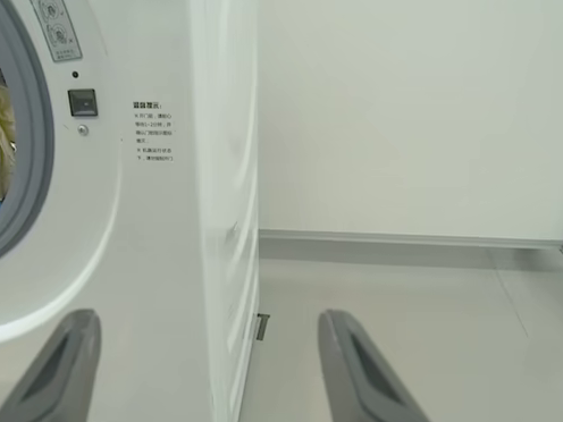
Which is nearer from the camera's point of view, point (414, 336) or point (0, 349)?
point (0, 349)

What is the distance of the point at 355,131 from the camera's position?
101.6cm

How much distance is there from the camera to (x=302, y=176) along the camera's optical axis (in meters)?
1.043

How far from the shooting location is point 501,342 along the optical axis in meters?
0.901

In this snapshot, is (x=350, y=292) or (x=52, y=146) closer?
(x=52, y=146)

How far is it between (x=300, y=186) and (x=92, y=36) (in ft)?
2.209

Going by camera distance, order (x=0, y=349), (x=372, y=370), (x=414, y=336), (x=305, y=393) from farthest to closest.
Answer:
(x=414, y=336) > (x=305, y=393) > (x=0, y=349) > (x=372, y=370)

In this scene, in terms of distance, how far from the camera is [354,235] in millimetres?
1081

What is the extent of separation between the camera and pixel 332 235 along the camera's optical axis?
1082 millimetres

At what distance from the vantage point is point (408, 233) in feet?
3.526

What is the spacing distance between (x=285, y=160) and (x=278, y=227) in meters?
0.126

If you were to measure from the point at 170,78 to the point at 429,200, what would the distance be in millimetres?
734

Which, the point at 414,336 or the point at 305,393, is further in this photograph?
the point at 414,336

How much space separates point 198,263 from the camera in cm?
45.0

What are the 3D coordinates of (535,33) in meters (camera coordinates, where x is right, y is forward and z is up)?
(0.377, 0.965, 0.261)

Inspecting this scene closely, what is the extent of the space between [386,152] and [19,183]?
705 millimetres

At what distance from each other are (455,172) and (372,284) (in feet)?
0.785

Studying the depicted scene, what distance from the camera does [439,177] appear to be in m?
1.039

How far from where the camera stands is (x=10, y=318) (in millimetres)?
491

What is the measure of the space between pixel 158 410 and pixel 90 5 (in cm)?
35.1

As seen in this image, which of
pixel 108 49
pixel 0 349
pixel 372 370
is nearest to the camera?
pixel 372 370

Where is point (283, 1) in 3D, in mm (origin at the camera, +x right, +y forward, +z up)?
(-3, 954, 323)

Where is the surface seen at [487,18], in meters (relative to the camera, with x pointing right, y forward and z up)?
(0.304, 0.959, 0.283)
